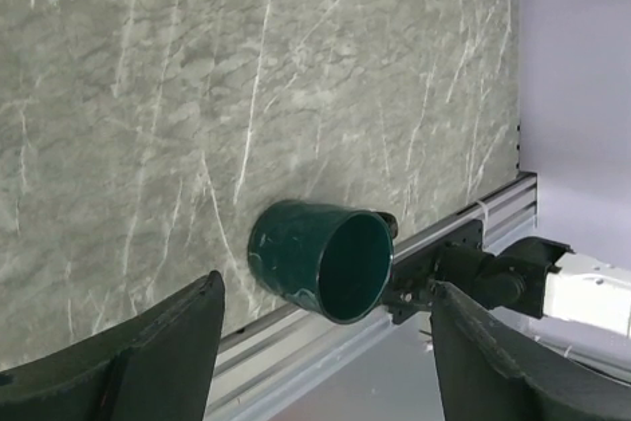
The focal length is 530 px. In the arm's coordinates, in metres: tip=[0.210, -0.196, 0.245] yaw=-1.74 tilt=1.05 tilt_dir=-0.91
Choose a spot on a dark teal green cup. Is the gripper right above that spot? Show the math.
Dark teal green cup: at (320, 256)
Spot straight below the gripper: (31, 205)
Offset right in the image: about 0.156 m
Offset up in the image: about -0.043 m
Image right, in the arm's axes = (cos(yaw), sin(yaw)) = (cos(-1.74), sin(-1.74)) = (-0.168, -0.986)
Image up, in the arm's axes = (-sin(yaw), cos(yaw)) = (0.986, -0.168)
Move = offset right * image right + offset up * image up = 0.156 * (-0.168, -0.986) + (-0.043) * (0.986, -0.168) = (-0.069, -0.147) m
New position = tip + move = (0.210, -0.196) + (-0.069, -0.147) = (0.141, -0.343) m
Distance to move = sqrt((-0.069)^2 + (-0.147)^2) = 0.162 m
Lined up (within 0.02 m)? 0.162 >= 0.02, so no
